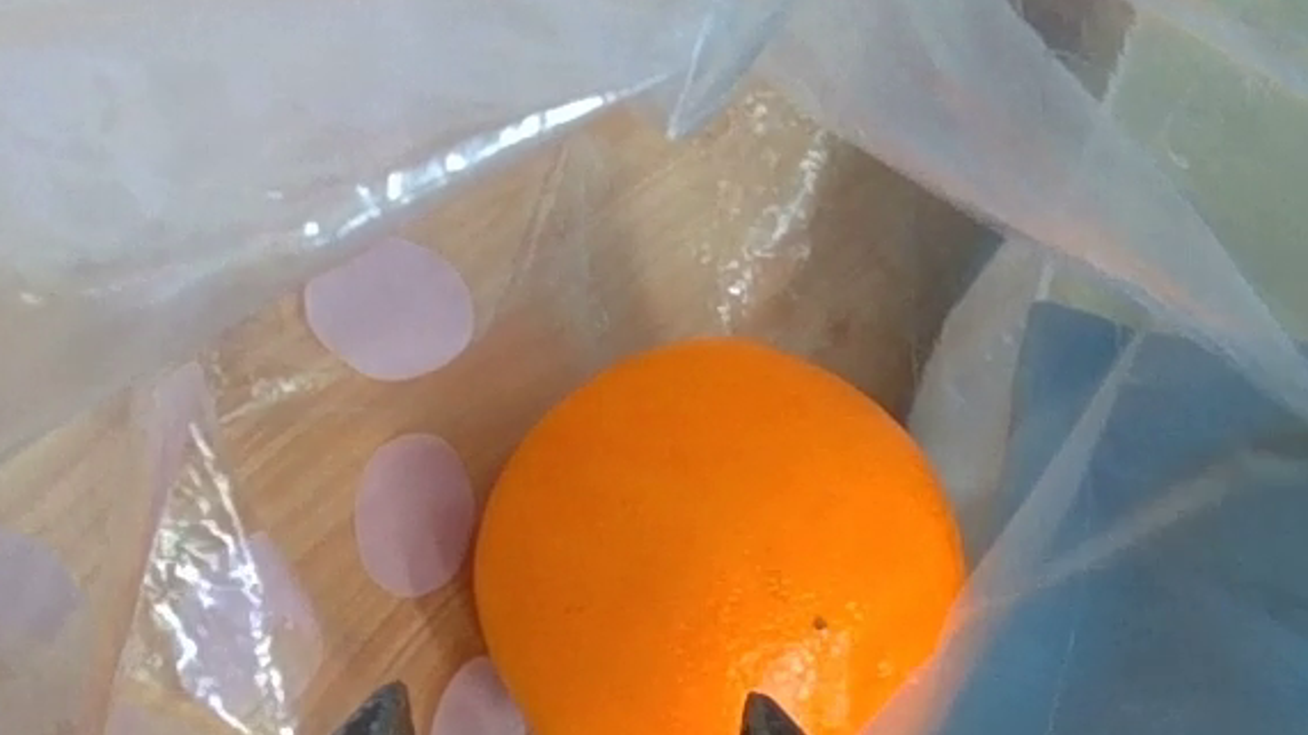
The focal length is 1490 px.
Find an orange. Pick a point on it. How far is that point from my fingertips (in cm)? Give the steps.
Where the fingertips would meet: pixel (574, 724), depth: about 14.9 cm
Orange: pixel (720, 573), depth: about 21.4 cm
Forward = object depth - fingertip depth = 21.4 - 14.9 = 6.5 cm
Right of the fingertips: about 2.1 cm
Down from the fingertips: about -1.3 cm
Total distance = sqrt(forward^2 + right^2 + down^2) = sqrt(6.5^2 + 2.1^2 + (-1.3)^2) = 7.0 cm
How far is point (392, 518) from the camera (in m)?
0.230
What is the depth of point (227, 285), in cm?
20.2
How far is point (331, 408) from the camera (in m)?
0.219
